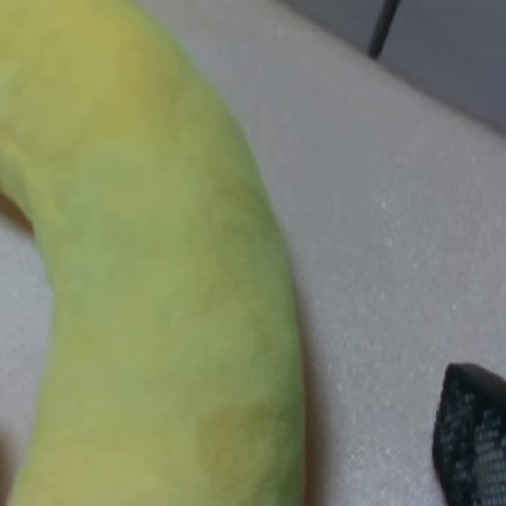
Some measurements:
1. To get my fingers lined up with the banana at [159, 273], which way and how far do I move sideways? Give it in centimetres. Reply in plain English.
Lining my fingers up with the banana at [159, 273] takes a sideways move of 0.4 cm left.
